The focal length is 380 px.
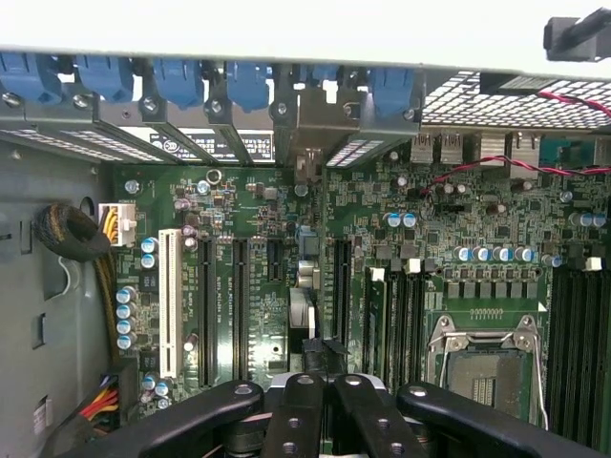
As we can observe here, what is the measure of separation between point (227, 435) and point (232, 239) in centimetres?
14.8

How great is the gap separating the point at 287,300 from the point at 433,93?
0.467ft

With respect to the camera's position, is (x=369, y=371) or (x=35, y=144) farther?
(x=369, y=371)

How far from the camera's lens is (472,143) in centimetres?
21.2

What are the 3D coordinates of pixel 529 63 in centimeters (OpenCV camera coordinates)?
(4.9, -3.7, 8.1)

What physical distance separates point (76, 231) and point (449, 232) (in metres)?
0.206

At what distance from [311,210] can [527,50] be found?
0.157m

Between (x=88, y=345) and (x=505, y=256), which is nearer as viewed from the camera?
(x=88, y=345)

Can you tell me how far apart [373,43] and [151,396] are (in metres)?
0.226

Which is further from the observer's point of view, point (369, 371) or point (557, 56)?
point (369, 371)

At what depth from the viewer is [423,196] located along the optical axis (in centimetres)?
22.1

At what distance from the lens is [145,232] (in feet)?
0.731

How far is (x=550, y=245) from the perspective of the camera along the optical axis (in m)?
0.241

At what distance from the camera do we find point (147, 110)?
0.378 feet

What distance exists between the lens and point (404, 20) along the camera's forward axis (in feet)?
0.255

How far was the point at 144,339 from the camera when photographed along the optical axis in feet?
0.737

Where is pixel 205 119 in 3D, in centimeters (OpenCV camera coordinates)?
(-3.2, -3.6, 12.0)

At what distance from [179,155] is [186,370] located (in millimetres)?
129

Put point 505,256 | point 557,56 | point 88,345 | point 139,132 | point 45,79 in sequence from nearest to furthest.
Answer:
1. point 557,56
2. point 45,79
3. point 139,132
4. point 88,345
5. point 505,256

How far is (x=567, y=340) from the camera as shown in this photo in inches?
9.51

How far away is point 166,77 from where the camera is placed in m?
0.102

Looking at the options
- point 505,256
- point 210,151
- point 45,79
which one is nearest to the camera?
point 45,79

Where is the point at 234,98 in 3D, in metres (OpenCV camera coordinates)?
(-0.021, -0.039, 0.110)
